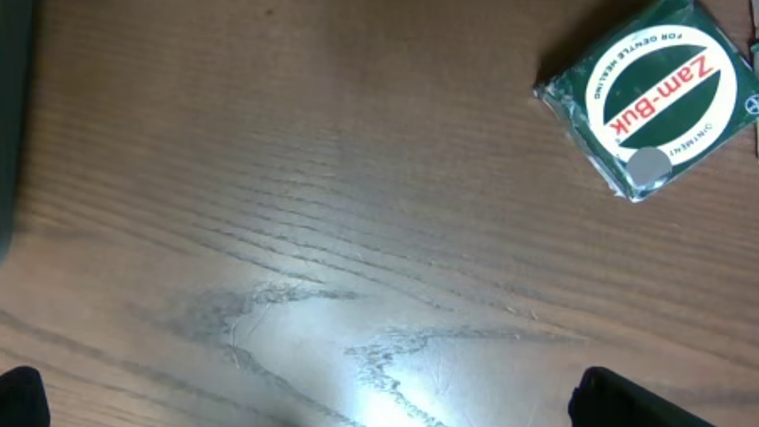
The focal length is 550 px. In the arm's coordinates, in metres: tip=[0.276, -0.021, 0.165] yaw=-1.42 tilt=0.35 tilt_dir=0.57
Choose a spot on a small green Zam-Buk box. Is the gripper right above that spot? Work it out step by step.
Small green Zam-Buk box: at (662, 92)
Going straight down, the gripper lands at: (354, 227)
Gap right in the picture ≈ 0.123 m
Gap up in the picture ≈ 0.064 m
Picture right, in the arm's axes = (cos(yaw), sin(yaw)) = (cos(-1.42), sin(-1.42)) = (0.150, -0.989)
Picture up, in the arm's axes = (-sin(yaw), cos(yaw)) = (0.989, 0.150)
Move = gap right × picture right + gap up × picture up = 0.123 × (0.150, -0.989) + 0.064 × (0.989, 0.150) = (0.082, -0.112) m
New position = tip + move = (0.276, -0.021) + (0.082, -0.112) = (0.358, -0.133) m
Distance to move = √(0.082² + (-0.112)²) = 0.139 m
Lined up (within 0.02 m)? 0.139 ≥ 0.02, so no
